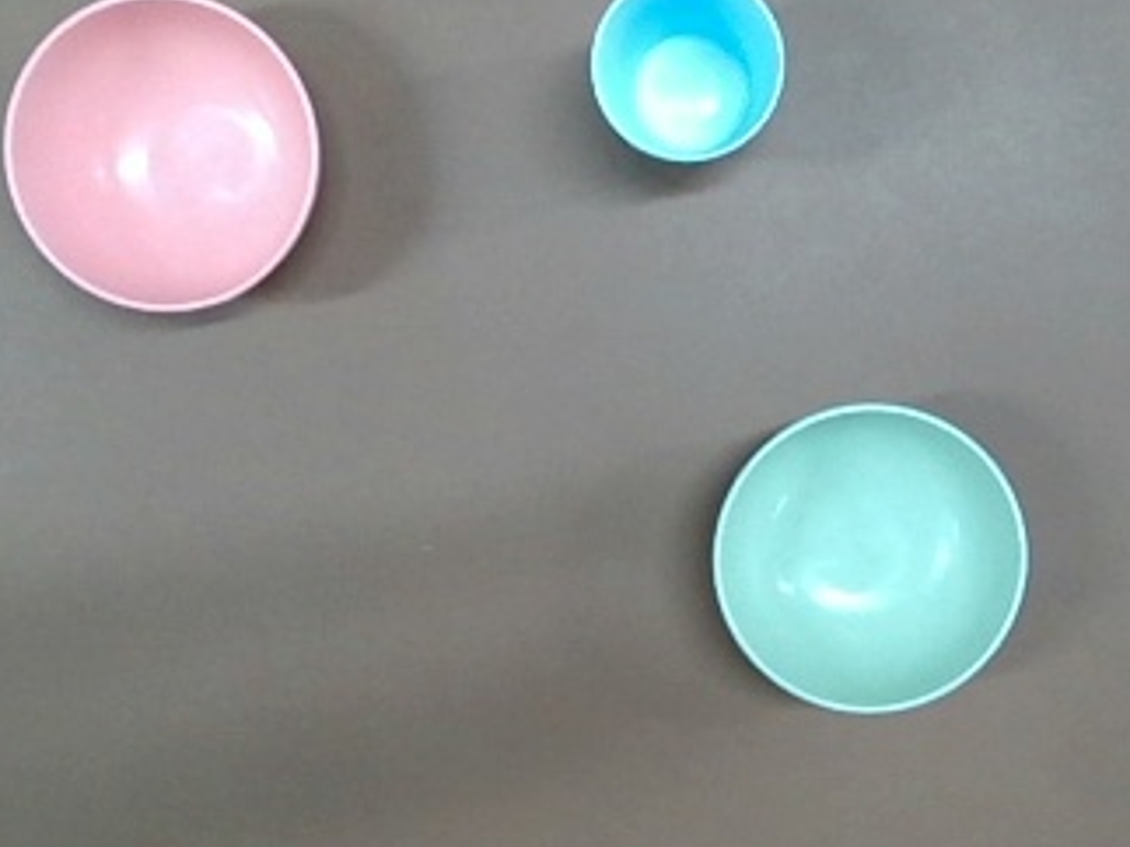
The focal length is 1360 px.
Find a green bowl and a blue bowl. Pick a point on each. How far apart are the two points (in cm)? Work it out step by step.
Green bowl: at (869, 530), depth ≈ 63.7 cm
Blue bowl: at (687, 50), depth ≈ 61.8 cm
Gap across the image ≈ 23.6 cm
Depth gap = 63.7 − 61.8 = 1.9 cm
Straight-line distance = √(gap across the image² + depth gap²) = √(23.6² + 1.9²) = 23.7 cm
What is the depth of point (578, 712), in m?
0.650
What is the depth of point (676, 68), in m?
0.619
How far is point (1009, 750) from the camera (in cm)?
64.9
